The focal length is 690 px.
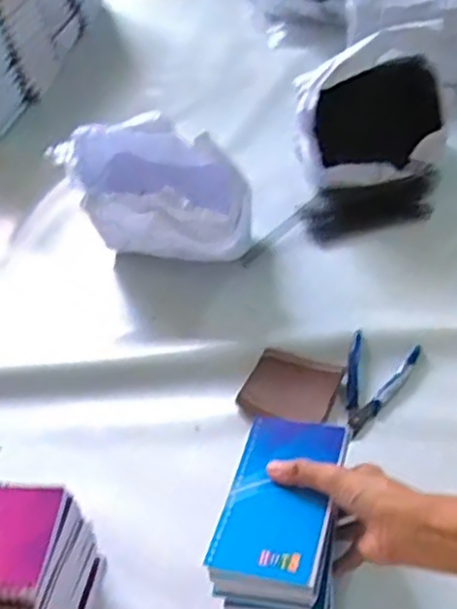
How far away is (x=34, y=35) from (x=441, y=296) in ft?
2.513

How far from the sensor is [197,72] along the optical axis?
1143mm

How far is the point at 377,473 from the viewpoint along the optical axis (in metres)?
0.492

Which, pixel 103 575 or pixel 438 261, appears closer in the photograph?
pixel 103 575

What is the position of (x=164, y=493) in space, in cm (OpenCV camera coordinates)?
(-5.9, 18.1, 66.1)

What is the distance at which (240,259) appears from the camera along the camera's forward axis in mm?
847

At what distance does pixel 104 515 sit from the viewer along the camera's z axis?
25.38 inches

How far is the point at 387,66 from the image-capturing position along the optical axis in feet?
2.866

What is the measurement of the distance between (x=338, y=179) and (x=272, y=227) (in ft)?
0.328

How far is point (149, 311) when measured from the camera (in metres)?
0.807

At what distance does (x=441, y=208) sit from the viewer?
0.862 m

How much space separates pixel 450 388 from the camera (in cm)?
68.8

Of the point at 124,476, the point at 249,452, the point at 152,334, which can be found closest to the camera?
the point at 249,452

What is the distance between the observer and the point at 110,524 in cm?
63.8

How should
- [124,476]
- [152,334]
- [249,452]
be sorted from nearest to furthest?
[249,452] → [124,476] → [152,334]

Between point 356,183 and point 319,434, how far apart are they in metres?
0.403

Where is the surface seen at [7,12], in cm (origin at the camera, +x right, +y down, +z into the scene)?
(-31.1, -41.6, 107.7)

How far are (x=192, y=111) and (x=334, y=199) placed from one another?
0.377 metres

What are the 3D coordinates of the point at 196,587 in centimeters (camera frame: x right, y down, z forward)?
(-2.6, 24.4, 58.7)

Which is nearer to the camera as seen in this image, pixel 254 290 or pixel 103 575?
pixel 103 575

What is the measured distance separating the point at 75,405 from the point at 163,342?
11.7cm

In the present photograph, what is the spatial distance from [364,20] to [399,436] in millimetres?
597
